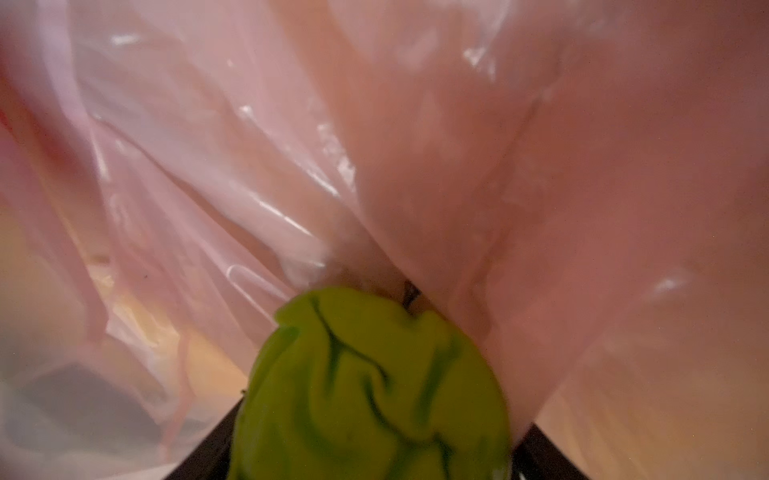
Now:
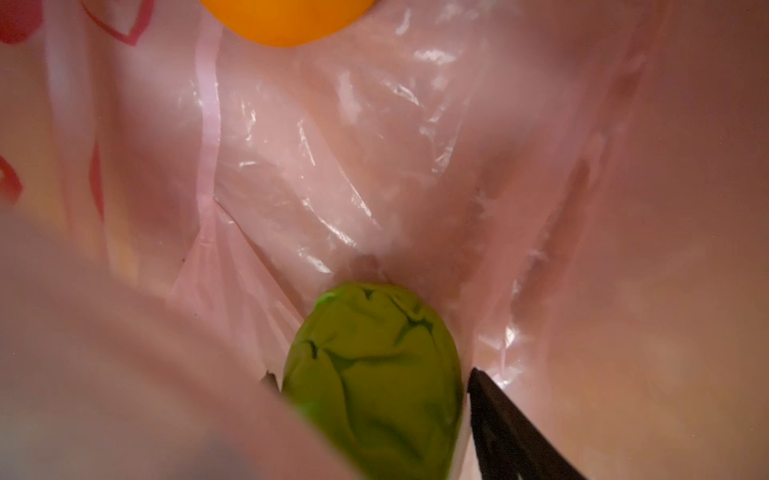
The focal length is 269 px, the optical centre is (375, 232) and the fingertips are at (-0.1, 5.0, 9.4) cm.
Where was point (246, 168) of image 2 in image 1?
[125, 49]
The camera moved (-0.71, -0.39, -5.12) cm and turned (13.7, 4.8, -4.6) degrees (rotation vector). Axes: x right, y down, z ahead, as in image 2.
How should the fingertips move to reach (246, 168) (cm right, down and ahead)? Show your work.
Match in image 1: (125, 49)
Lens distortion: small
Corrected for the turn = (125, 49) rotated by (-13.7, -4.8, 4.6) degrees = (130, 103)
Parallax in x = 130 − 246 = -116 px
Pixels from centre = 130 − 375 = -245 px
Depth = (focal length × move right − pixels from centre × move ahead) / parallax = (269 × (-0.71) − (-245) × (-5.12)) / (-116) = (-190.99 − 1254.4) / (-116) = -1445.39 / (-116) = 12.5 cm
Right of the camera ≈ -5.9 cm
Down from the camera ≈ -2.7 cm
Offset = (right, down, depth) − fingertips = (-5.9, -2.7, 12.5) − (-0.1, 5.0, 9.4) = (-5.8, -7.7, 3.1) cm
Between the fingers? no
